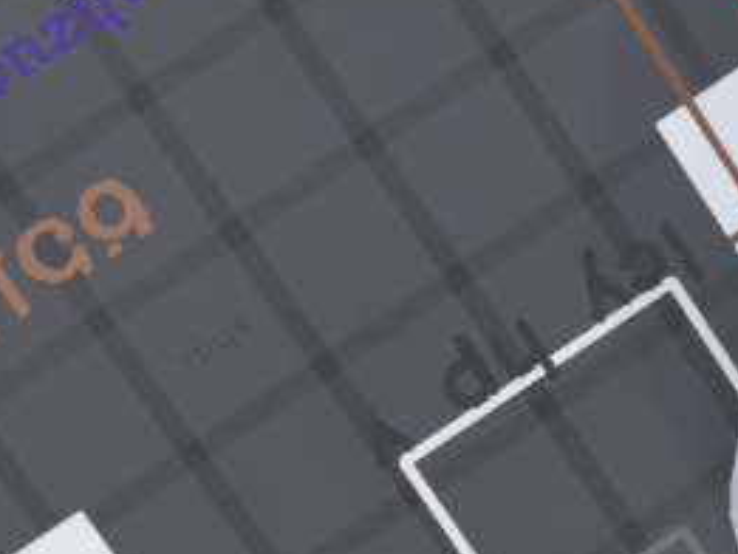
[request] Is distance camera to the surface at (x=69, y=391) smaller than 40 cm? (Y/N)
[reply] Y
[request] How far away does the surface at (x=626, y=134) sit from the point where this was shot?
[reply] 24.9 cm
[request] distance from camera to the surface at (x=309, y=74)?
[reply] 25.4 cm
[request] From the surface at (x=309, y=74), how far is the surface at (x=340, y=513)?
[reply] 8.6 cm
[request] Camera distance of the surface at (x=340, y=513)?
[reply] 25.3 cm
[request] Depth of the surface at (x=312, y=510) from the viewer?
[reply] 25.4 cm
[request] need distance the surface at (x=69, y=391) to the surface at (x=626, y=134)
[reply] 12.0 cm
[request] The surface at (x=541, y=221): more than 50 cm from the lens or not? (Y/N)
[reply] N
